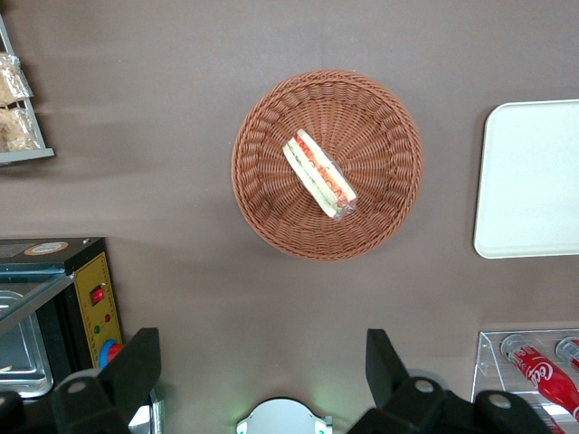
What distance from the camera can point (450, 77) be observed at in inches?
21.52

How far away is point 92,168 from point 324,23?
17.48 inches

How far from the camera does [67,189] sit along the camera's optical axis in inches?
23.66

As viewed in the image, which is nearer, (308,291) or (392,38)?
(392,38)

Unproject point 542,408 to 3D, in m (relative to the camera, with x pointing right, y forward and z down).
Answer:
(0.516, 0.722, 0.385)

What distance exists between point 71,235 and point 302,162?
0.440 metres

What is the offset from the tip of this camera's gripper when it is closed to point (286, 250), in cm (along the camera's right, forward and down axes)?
(0.3, 40.8, -0.6)

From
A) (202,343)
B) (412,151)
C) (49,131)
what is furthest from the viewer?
(202,343)

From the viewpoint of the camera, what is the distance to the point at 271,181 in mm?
583

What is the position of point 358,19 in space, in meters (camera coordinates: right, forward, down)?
(0.100, 0.524, -0.304)

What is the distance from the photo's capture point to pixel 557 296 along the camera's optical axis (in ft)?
2.140

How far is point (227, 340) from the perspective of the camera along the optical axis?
2.249 ft

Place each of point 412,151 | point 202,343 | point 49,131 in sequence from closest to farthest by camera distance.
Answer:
point 412,151 → point 49,131 → point 202,343

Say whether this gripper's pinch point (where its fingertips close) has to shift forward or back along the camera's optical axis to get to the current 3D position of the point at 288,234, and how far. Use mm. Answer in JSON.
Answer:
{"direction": "forward", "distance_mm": 425}

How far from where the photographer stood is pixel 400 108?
0.507 m

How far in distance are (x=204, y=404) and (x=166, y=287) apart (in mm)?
275

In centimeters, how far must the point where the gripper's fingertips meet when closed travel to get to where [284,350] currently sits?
56.5

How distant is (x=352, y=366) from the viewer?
701mm

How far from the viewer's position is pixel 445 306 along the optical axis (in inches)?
26.00

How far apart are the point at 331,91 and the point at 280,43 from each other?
0.360ft

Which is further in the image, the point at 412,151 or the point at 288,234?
the point at 288,234

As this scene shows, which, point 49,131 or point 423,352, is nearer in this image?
point 49,131

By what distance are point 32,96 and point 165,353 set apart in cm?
50.9

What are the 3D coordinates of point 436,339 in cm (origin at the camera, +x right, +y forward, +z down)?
(28.2, 68.2, 23.0)

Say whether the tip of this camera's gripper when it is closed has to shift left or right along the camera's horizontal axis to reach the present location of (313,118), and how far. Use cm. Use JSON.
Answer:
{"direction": "right", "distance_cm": 4.6}

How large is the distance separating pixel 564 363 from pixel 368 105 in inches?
24.83

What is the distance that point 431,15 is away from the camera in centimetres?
52.2
